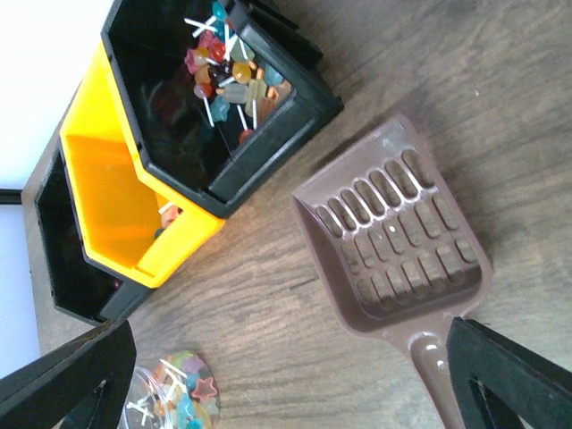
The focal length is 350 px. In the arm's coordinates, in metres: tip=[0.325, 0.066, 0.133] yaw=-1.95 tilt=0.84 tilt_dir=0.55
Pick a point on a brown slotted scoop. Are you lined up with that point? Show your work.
Brown slotted scoop: pixel (402, 263)
Going straight down, the gripper lands at: (438, 284)
Offset right in the picture ~ -0.020 m
Offset up in the picture ~ 0.010 m
Picture right, in the arm's axes = (cos(yaw), sin(yaw)) = (cos(-1.95), sin(-1.95)) = (-0.370, -0.929)
Picture up, in the arm's axes = (-sin(yaw), cos(yaw)) = (0.929, -0.370)
Move = offset right * picture right + offset up * picture up = -0.020 * (-0.370, -0.929) + 0.010 * (0.929, -0.370) = (0.017, 0.015) m
Goal = tip + move = (0.325, 0.066) + (0.017, 0.015) = (0.342, 0.081) m
Length of the move = sqrt(0.017**2 + 0.015**2) = 0.023 m
Lined up (within 0.02 m)? 0.023 >= 0.02, so no
